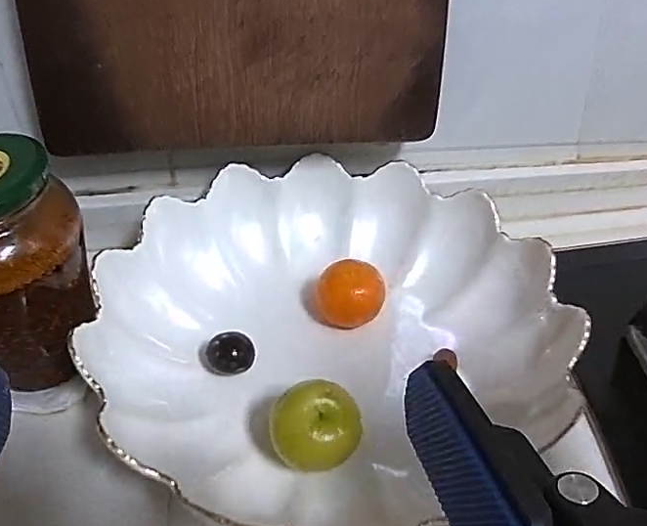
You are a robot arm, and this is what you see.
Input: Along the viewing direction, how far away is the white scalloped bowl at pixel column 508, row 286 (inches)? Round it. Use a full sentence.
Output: The scene depth at the white scalloped bowl at pixel column 508, row 286 is 15 in.
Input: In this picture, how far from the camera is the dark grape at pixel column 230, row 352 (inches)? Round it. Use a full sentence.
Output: In this image, the depth of the dark grape at pixel column 230, row 352 is roughly 14 in.
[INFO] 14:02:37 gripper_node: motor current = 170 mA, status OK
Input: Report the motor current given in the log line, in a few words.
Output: 170 mA
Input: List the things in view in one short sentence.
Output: There is a scalloped white bowl holding an orange fruit, a green fruit, a dark round item and a small reddish-brown item, with a jar, a wooden board and a blue-and-black gripper also in view.
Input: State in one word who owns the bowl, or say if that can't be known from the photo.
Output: Unknown
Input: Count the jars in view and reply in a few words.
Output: One jar
